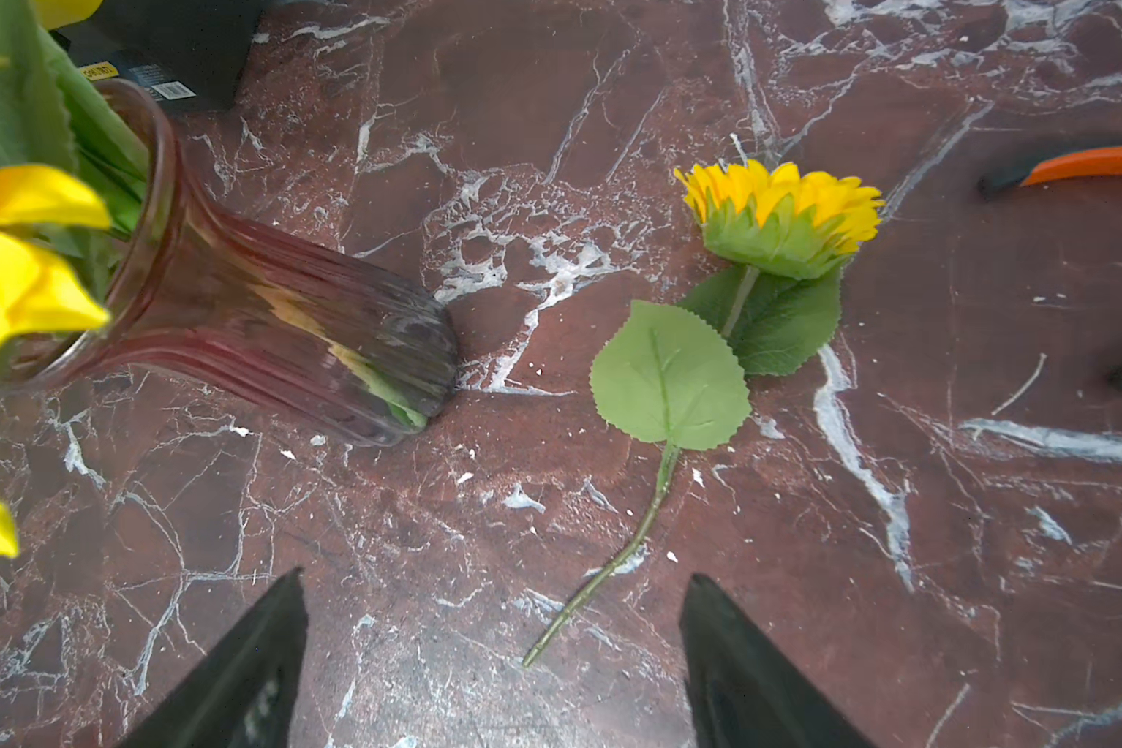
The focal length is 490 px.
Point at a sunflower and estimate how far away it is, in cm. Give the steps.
Location: (786, 223)
Edges: (761, 270), (783, 164)
Size in the image = √((783 − 761)² + (270 − 164)²) = 108 px
Real size ≈ 4.8 cm
Depth = focal length × real size ÷ size in the image = 490 × 4.8 ÷ 108 = 21.8 cm
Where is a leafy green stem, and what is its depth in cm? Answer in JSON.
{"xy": [581, 597], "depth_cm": 26.4}
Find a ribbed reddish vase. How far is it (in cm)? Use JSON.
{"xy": [240, 308], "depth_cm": 19.0}
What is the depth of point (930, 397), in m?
0.23
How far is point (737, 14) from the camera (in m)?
0.32
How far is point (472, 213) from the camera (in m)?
0.36
